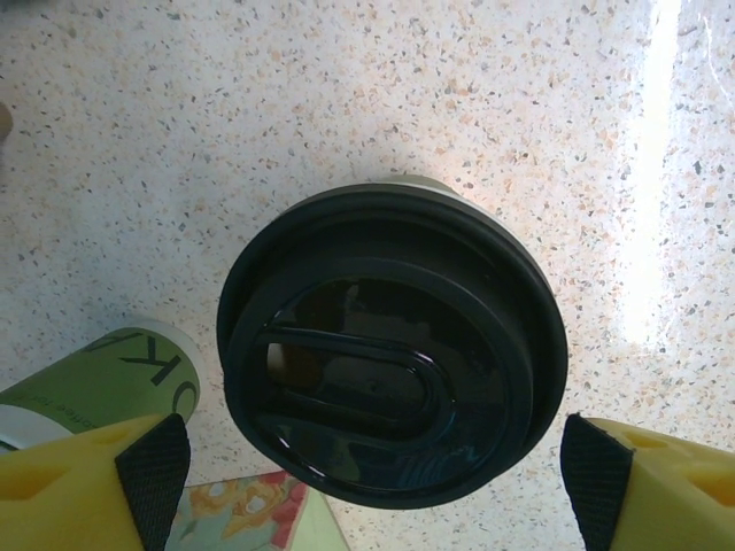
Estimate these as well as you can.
1. Where do I need to move, side to side and up and down, to be pointing at the black lid (cm)? Number only. Count right and down as positive.
(0.4, -1.3)
2. How far must the end effector move forward until its tips are level with the black lid (cm)? Number only.
1.6
